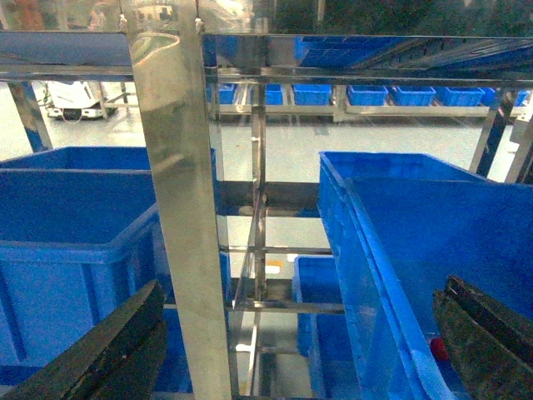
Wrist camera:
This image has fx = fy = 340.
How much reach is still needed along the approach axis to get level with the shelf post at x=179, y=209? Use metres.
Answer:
0.108 metres
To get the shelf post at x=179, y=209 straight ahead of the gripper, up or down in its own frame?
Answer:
down
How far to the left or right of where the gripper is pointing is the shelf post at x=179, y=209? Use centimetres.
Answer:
6.7 centimetres left
